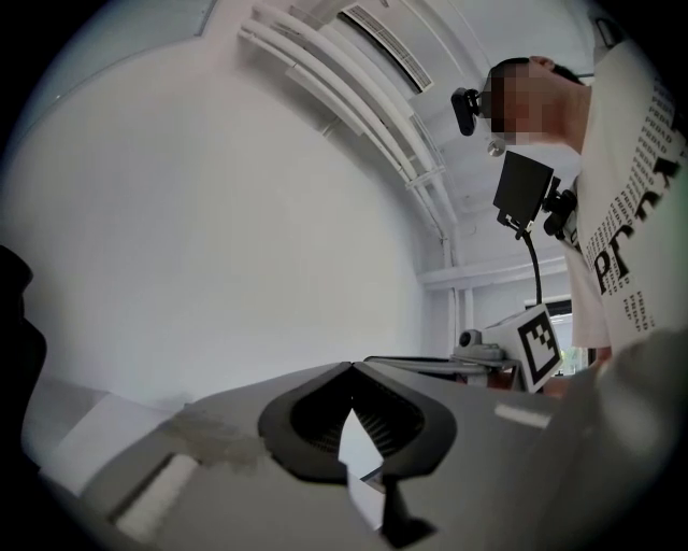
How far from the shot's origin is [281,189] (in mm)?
792

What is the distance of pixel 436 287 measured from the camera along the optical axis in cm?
170.5

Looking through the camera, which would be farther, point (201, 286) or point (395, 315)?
point (395, 315)

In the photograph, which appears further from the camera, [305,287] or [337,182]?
[337,182]

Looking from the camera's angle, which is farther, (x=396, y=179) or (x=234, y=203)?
(x=396, y=179)

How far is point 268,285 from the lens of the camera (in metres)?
0.686

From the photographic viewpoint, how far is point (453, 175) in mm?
1712

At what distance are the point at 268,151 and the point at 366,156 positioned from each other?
1.115 m

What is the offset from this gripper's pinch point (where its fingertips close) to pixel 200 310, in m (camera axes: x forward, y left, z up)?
(0.375, 0.560, -0.072)

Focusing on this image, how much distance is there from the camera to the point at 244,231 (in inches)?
25.32

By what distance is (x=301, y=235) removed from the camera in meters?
0.844

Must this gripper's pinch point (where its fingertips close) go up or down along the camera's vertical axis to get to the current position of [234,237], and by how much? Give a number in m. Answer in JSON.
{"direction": "up", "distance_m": 0.227}

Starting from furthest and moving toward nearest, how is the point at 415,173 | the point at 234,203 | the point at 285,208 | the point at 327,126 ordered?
the point at 415,173, the point at 327,126, the point at 285,208, the point at 234,203

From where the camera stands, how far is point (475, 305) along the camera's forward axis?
1546mm

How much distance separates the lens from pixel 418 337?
1.589m

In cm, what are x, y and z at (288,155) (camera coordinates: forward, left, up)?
(85.2, 36.6, 76.9)

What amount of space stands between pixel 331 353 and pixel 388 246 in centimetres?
101.6

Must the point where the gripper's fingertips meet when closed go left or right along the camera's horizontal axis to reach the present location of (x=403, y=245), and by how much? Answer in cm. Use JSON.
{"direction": "right", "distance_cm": 58.9}

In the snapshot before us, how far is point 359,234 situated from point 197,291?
1.028 meters

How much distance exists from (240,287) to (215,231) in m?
0.261

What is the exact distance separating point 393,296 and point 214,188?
1.402 meters

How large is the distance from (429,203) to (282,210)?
1558 mm

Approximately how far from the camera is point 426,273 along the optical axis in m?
1.689

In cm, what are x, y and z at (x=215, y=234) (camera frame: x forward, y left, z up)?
(55.6, 54.5, 18.0)

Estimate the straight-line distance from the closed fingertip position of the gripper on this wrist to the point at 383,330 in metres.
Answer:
1.171

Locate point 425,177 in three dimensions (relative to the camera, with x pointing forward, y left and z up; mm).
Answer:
(1318, -748, 959)

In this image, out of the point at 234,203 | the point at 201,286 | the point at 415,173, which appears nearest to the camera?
the point at 201,286
